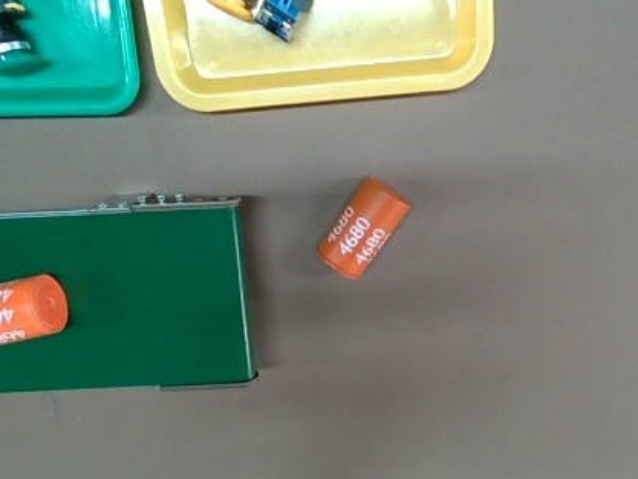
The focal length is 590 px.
> Let me know the depth of the spot at (418, 421). (in inches)
roughly 22.9 inches
> What depth would a depth sensor at the camera report for the spot at (112, 395), in inches?
roughly 23.0 inches
> quick q: the green tray @ (55, 84) under 50 inches from the cam? Yes or no?
yes
> Could you estimate how far the yellow tray @ (392, 39) is from the camera, in inches?
roughly 19.5 inches
> Can you tell how far the spot at (193, 455) is from the camera, in inches?
roughly 23.6 inches
> camera to the spot at (190, 366) distance pls
(in inches)
roughly 19.7 inches
> How far away from the viewer does the spot at (502, 476) sit, in inches?
roughly 23.5 inches
> Tell me the distance from the camera to the spot at (517, 263). (in inches)
roughly 21.2 inches
